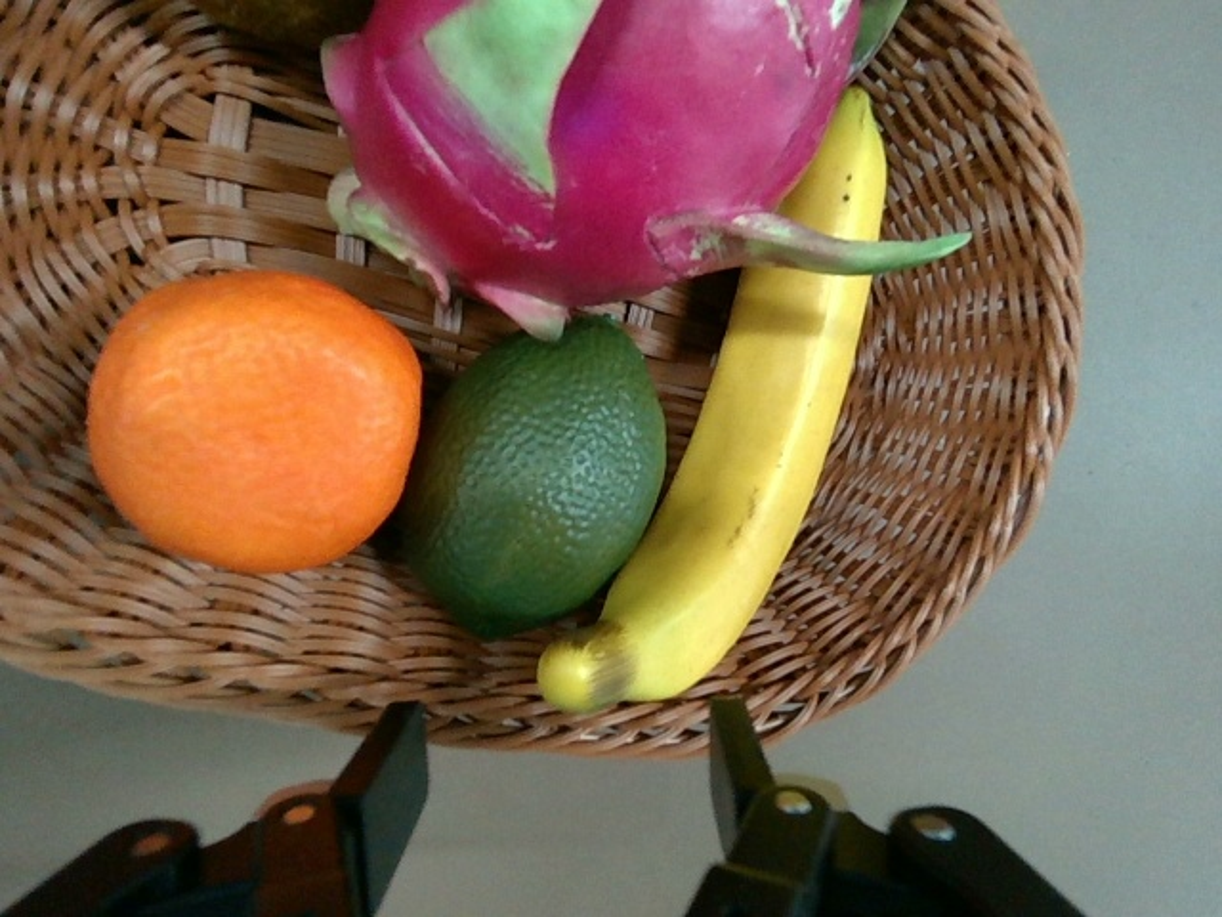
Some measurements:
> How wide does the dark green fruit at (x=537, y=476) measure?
It's about 78 millimeters across.
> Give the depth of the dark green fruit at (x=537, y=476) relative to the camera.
Maybe 171 millimeters.
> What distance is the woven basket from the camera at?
Estimated at 193 millimeters.
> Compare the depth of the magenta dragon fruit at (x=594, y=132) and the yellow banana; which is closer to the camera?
Pretty sure it's the magenta dragon fruit.
